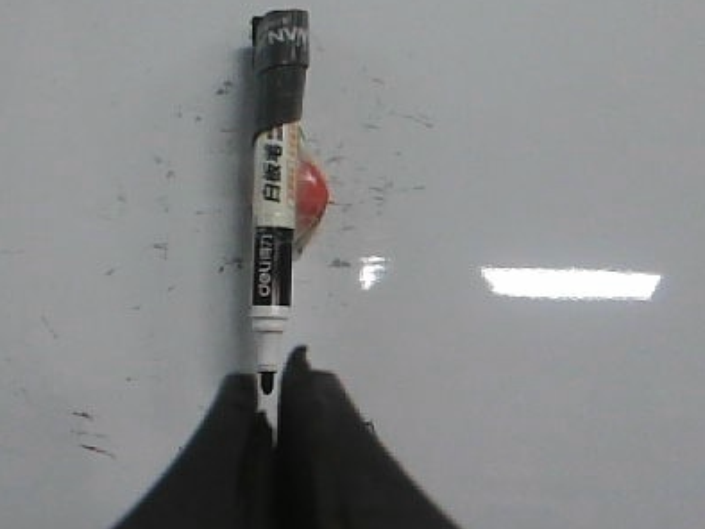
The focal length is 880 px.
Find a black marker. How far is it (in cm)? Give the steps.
Location: (280, 56)
Edge pixels: (278, 369), (281, 11)
Size in pixels = sqrt((281 - 278)^2 + (369 - 11)^2) = 358 px
Real size: about 13.2 cm
Distance from the camera = focal length * real size / size in pixels = 880 * 13.2 / 358 = 32.4 cm
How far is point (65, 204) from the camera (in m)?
0.340
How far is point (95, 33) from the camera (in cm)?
34.9
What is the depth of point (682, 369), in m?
0.328
